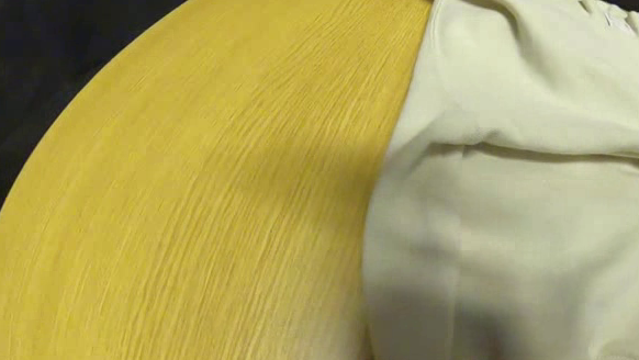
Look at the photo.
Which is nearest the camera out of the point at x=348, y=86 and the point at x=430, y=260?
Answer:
point at x=430, y=260
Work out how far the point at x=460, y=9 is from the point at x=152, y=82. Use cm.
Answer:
29.1
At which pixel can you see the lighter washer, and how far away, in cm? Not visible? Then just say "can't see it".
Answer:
can't see it
